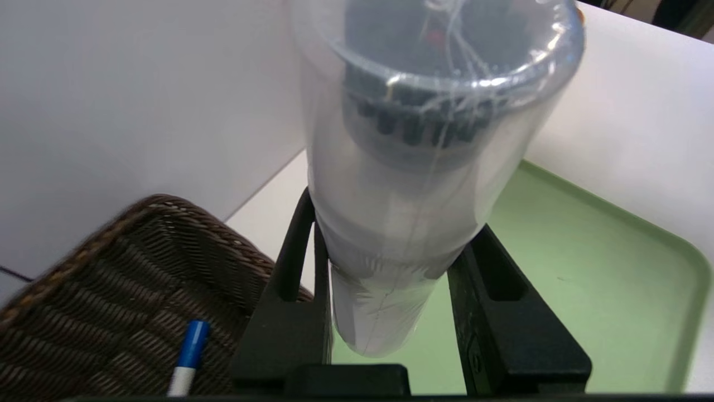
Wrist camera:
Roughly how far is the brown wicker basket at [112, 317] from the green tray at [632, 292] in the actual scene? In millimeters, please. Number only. 478
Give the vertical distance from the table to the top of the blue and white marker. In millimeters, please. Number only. 34
